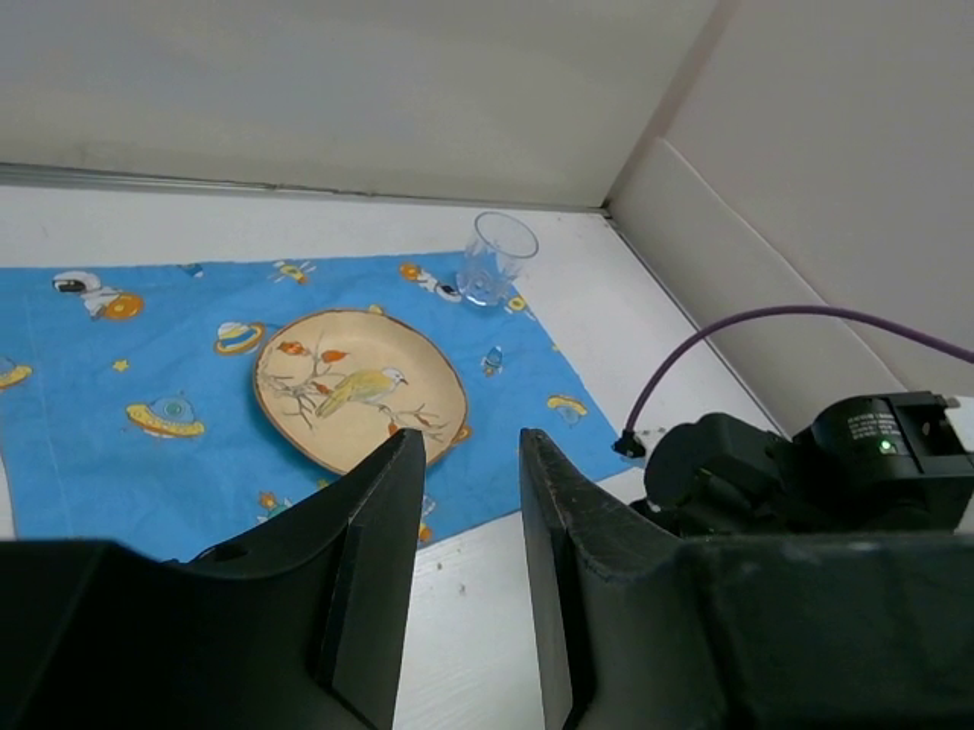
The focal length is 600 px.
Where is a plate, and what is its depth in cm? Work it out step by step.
Pixel: (346, 376)
Edges: (259, 401), (458, 377)
Apparent size = sqrt((458 - 259)**2 + (401 - 377)**2) = 200 px
Actual size ~ 19.7 cm
Depth = focal length * actual size / apparent size = 600 * 19.7 / 200 = 59.1 cm
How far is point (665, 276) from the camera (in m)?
1.03
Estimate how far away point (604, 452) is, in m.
0.67
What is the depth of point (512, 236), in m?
0.77
